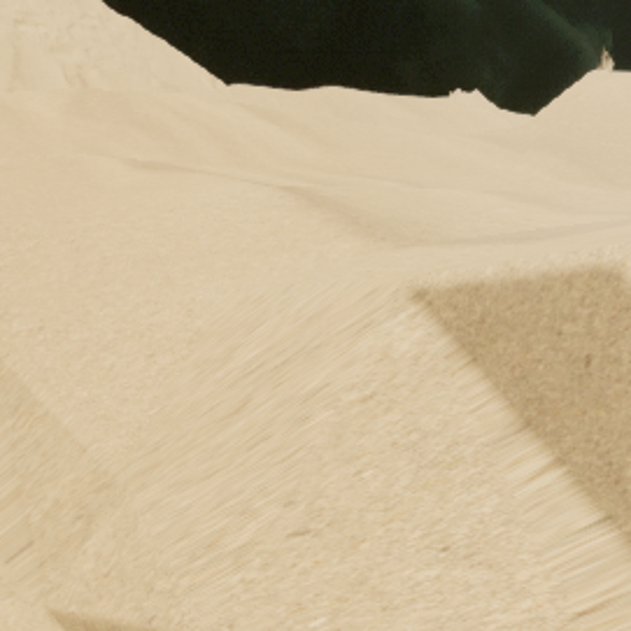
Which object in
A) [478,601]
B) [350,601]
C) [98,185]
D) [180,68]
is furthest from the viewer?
[180,68]

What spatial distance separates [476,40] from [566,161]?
32339 mm

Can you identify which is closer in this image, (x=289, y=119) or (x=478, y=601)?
(x=478, y=601)

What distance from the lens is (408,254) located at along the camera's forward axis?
175cm

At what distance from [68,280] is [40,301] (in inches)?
3.9

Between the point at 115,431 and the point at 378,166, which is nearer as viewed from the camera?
the point at 115,431

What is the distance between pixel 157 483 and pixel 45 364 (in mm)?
547

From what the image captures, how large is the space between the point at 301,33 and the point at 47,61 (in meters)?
21.8

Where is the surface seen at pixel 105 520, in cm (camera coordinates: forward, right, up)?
(189, -52, -49)

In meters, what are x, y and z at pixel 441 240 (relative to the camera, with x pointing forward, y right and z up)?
(1.90, 0.31, 0.20)

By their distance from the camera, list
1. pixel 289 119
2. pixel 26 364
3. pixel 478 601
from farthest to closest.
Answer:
pixel 289 119
pixel 26 364
pixel 478 601

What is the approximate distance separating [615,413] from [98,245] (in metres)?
1.63

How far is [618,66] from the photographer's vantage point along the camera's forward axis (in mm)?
48587

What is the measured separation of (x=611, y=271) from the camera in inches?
42.2

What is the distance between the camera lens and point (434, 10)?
32625 millimetres

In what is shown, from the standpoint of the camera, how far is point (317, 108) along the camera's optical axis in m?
13.3

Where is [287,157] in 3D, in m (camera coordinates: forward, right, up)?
(5.21, -0.21, 1.15)

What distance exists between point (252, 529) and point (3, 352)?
3.42 feet

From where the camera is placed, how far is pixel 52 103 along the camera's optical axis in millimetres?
6031

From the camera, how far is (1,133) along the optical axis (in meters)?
5.09

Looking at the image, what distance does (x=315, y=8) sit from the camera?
33.1 m

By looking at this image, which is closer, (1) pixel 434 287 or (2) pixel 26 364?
(1) pixel 434 287

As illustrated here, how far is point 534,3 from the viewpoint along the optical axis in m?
37.4
